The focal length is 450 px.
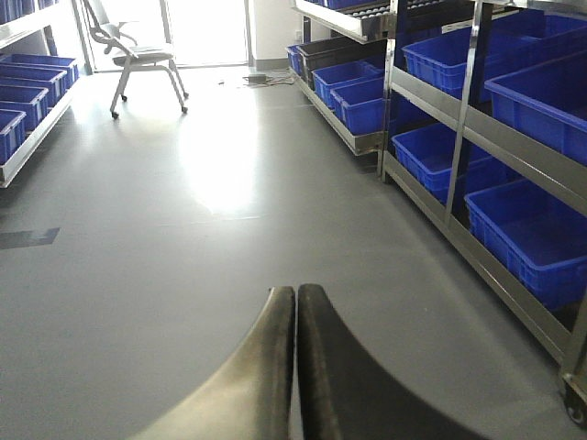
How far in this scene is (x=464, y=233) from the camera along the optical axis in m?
1.587

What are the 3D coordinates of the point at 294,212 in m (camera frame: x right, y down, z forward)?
(0.010, 0.031, 2.107)

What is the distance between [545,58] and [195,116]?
2.499 m

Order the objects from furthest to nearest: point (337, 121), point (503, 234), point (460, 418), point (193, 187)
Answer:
point (337, 121)
point (193, 187)
point (503, 234)
point (460, 418)

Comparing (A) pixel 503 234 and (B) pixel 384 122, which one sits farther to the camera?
(B) pixel 384 122

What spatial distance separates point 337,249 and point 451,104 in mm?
694

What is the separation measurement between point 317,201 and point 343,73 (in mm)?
1203

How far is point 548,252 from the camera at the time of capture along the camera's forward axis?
140.0cm

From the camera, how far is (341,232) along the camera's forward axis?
194.2 cm

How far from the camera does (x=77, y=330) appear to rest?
146.5cm

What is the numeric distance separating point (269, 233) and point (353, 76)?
1.537 meters

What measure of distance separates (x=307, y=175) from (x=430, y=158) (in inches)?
27.02

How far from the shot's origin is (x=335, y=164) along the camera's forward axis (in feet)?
8.423

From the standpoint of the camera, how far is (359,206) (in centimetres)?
212.7

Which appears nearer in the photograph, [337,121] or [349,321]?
[349,321]

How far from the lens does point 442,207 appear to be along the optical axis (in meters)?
1.736

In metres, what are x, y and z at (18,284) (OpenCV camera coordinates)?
(-1.007, 0.291, 1.684)

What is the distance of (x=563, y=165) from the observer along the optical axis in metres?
1.083

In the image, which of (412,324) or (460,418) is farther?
(412,324)

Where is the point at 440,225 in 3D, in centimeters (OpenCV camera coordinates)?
(56.9, 7.9, 175.0)

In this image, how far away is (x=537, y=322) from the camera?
1250 millimetres

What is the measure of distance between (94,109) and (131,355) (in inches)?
110.53

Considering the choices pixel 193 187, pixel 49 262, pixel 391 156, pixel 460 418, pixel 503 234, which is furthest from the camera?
pixel 193 187
